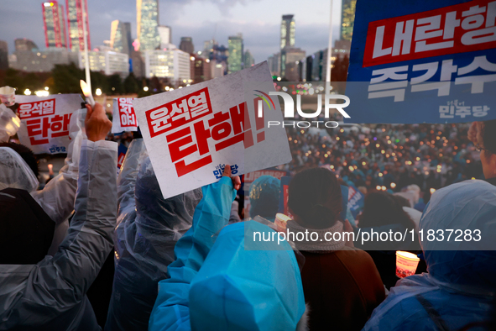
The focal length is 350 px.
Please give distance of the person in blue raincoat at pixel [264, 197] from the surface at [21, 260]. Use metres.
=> 2.01
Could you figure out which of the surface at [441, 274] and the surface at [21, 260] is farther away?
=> surface at [21, 260]
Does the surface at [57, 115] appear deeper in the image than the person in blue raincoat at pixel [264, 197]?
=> Yes.
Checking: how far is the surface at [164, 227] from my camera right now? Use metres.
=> 3.11
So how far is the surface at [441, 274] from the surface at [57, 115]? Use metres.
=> 4.78
